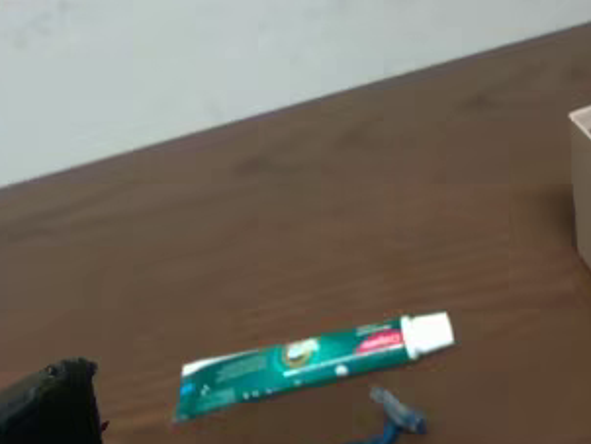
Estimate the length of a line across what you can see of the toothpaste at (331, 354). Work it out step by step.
Actual size ≈ 14.3 cm
Opposite edges: (180, 393), (449, 324)
Size in pixels = sqrt((449 - 180)^2 + (393 - 324)^2) = 278 px
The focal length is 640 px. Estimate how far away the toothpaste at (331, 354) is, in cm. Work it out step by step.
Distance from the camera = focal length * actual size / size in pixels = 640 * 14.3 / 278 = 32.9 cm
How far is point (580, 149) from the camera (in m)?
0.314
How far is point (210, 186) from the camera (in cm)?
51.4
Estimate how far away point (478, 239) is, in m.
0.391
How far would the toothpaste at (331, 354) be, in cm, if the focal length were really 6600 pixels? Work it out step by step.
Distance from the camera = focal length * actual size / size in pixels = 6600 * 14.3 / 278 = 339.5 cm
